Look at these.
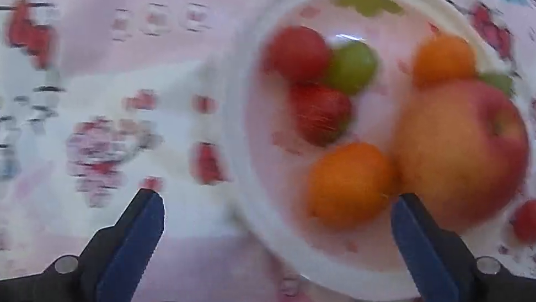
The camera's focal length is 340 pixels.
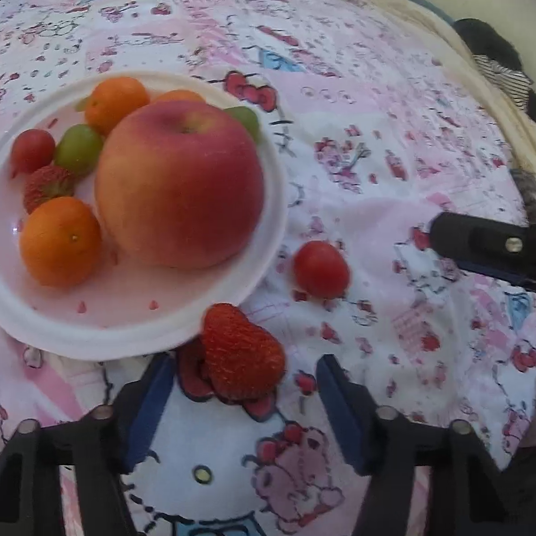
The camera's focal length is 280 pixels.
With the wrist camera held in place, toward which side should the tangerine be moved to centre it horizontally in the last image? Right
